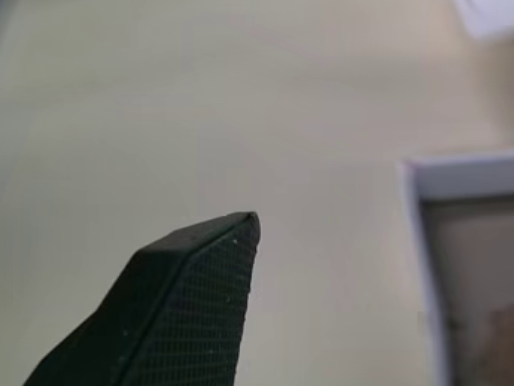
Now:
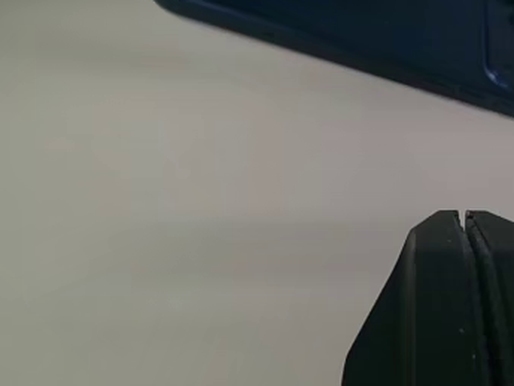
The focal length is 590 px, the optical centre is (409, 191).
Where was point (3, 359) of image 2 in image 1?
[368, 21]
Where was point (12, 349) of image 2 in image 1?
[371, 16]
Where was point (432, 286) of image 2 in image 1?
on the gripper
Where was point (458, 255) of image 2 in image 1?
on the gripper
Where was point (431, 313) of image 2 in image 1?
on the gripper
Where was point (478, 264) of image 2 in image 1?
on the gripper
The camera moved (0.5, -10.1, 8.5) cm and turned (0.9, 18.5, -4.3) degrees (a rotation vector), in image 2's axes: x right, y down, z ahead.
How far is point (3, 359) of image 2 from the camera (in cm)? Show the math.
In image 1: (368, 21)
Lens distortion: too large to triangulate
Estimated depth ≈ 12.3 cm
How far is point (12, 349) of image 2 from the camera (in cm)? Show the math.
In image 1: (371, 16)
Lens distortion: too large to triangulate
Estimated depth ≈ 12.5 cm
